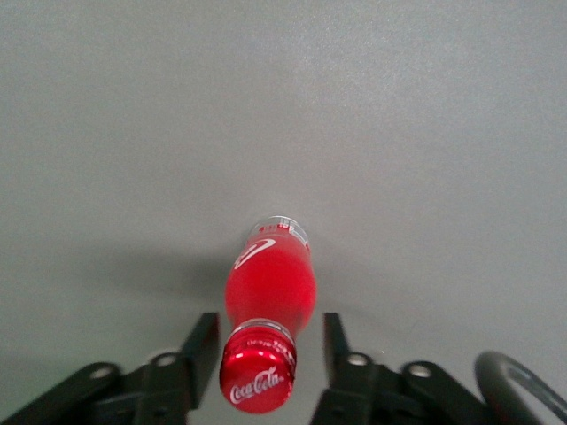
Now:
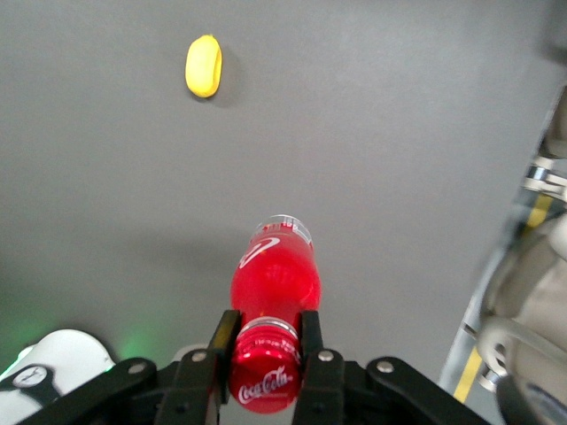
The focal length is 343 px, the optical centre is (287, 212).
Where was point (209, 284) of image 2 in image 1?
[144, 343]
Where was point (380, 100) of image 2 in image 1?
out of view
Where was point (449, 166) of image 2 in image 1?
out of view
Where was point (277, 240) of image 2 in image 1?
moved
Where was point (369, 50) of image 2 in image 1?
out of view
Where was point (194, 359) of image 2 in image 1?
on the gripper
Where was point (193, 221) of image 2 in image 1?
[99, 223]
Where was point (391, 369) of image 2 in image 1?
on the gripper
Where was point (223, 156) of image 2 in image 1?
[146, 83]
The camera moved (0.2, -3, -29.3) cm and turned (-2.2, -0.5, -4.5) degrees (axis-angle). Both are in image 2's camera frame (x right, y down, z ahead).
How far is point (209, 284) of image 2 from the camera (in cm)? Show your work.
In image 1: (144, 343)
Lens distortion: small
With the camera's turn undone = (144, 343) rotated by (2.2, 0.5, 4.5) degrees = (140, 316)
Parallax in x = 140 − 209 = -69 px
Pixels from centre = 140 − 287 = -147 px
Depth = (focal length × move right − pixels from centre × move ahead) / parallax = (343 × 0.2 − (-147) × (-29.3)) / (-69) = (68.6 − 4307.1) / (-69) = -4238.5 / (-69) = 61.4 cm
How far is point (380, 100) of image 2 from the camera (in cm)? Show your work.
In image 1: out of view, so can't triangulate
Depth by eye ≈ 54.4 cm
